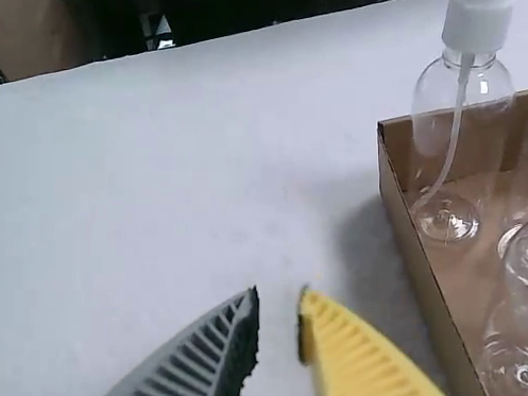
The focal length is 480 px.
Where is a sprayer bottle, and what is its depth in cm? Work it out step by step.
Location: (467, 83)
Edge pixels: (416, 87), (512, 101)
Span in the image = sqrt((512 - 416)**2 + (101 - 87)**2) = 97 px
True span ~ 3.9 cm
Depth = focal length * true span / span in the image = 480 * 3.9 / 97 = 19.3 cm
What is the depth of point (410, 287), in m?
0.242
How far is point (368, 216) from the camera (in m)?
0.277
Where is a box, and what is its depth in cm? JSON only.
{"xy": [454, 283], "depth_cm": 24.0}
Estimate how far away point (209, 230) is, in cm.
28.8
